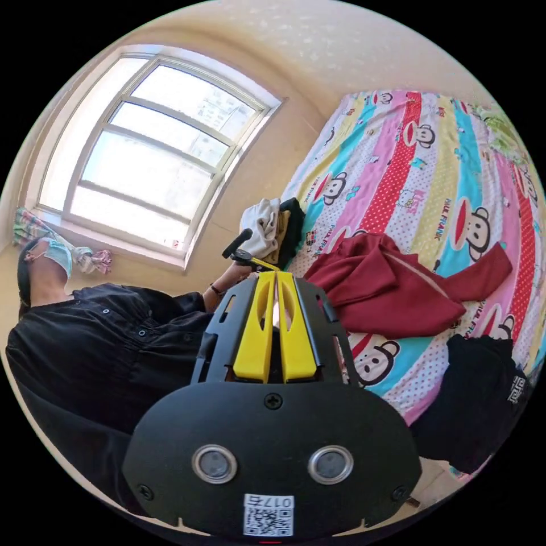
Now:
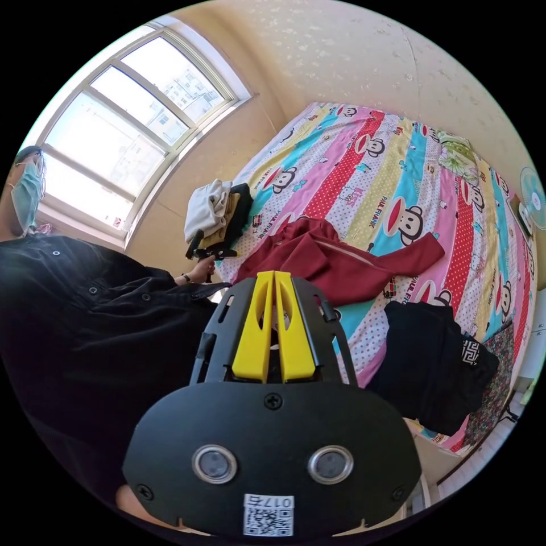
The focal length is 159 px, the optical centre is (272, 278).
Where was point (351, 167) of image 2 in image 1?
[405, 164]
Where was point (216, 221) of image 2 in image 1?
[267, 245]
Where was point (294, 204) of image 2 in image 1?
[349, 216]
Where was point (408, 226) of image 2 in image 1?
[475, 235]
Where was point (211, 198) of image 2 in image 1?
[260, 221]
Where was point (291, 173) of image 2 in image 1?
[341, 180]
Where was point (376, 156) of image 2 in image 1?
[429, 146]
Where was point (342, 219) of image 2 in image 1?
[404, 232]
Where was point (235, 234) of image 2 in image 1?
[289, 254]
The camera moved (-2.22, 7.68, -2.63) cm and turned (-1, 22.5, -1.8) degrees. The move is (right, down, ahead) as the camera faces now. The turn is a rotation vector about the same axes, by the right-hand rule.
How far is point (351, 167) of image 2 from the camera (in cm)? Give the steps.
In image 1: (405, 164)
Lens distortion: too large to triangulate
Depth ~ 56.8 cm
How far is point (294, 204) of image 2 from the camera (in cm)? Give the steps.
In image 1: (349, 216)
Lens distortion: too large to triangulate
Depth ~ 64.6 cm
